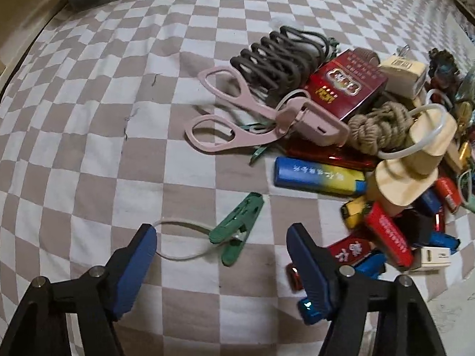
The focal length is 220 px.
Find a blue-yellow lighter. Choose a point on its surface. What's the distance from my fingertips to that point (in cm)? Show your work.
Where the fingertips would meet: pixel (219, 226), depth ≈ 13.1 cm
Blue-yellow lighter: pixel (320, 177), depth ≈ 15.6 cm
Forward = object depth - fingertip depth = 15.6 - 13.1 = 2.5 cm
Right of the fingertips ≈ 7.8 cm
Down from the fingertips ≈ -2.9 cm
Total distance = √(forward² + right² + down²) = √(2.5² + 7.8² + (-2.9)²) = 8.7 cm
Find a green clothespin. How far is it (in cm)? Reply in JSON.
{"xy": [238, 229], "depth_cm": 14.0}
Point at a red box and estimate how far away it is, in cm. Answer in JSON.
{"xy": [347, 84], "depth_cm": 16.7}
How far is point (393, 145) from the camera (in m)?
0.143
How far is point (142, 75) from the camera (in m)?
0.207
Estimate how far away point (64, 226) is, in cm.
14.4
